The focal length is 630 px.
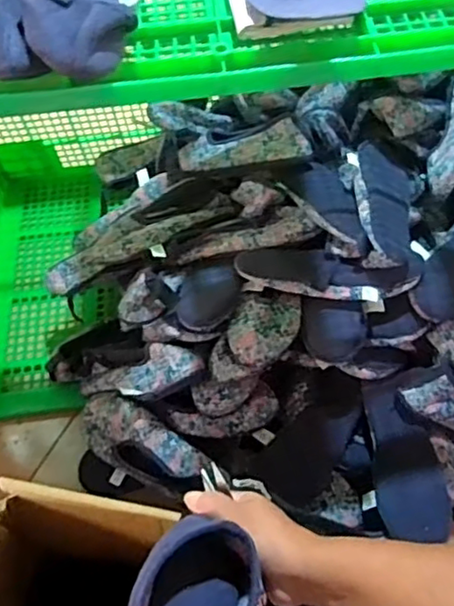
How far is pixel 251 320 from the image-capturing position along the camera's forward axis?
0.885 m

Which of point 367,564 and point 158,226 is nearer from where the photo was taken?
point 367,564

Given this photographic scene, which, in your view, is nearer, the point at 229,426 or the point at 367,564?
the point at 367,564

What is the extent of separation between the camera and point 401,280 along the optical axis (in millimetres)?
868

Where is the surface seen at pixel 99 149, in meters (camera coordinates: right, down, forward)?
(-0.258, -0.317, 1.306)

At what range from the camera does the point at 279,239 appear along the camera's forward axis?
0.943 metres

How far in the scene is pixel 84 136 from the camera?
50.98 inches

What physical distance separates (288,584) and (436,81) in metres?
0.853

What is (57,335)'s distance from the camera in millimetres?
1182

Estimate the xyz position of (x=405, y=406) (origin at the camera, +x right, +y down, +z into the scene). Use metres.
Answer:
(0.258, 0.149, 0.892)

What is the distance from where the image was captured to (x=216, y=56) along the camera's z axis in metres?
0.562

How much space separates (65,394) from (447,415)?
0.653 m

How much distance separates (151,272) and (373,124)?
0.455 metres

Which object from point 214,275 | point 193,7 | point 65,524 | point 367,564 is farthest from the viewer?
point 214,275

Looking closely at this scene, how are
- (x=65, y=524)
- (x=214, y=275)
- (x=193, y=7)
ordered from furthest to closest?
1. (x=214, y=275)
2. (x=65, y=524)
3. (x=193, y=7)

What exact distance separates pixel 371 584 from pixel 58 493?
405 mm

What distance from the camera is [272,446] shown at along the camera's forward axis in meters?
0.935

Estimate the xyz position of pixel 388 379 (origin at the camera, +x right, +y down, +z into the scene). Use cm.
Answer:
(23.7, 11.1, 90.4)

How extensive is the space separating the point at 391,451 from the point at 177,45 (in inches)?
23.21

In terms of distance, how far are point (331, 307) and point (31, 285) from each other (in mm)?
624

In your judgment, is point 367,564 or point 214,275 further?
point 214,275

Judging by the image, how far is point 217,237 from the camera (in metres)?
0.985

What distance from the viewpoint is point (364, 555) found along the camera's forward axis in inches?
19.86
